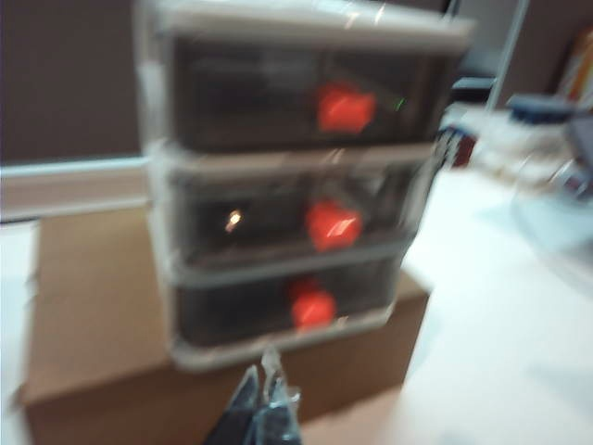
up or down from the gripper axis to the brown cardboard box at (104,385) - Down.
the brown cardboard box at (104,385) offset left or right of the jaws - 0.090 m to the left.
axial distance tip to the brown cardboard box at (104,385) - 0.078 m.
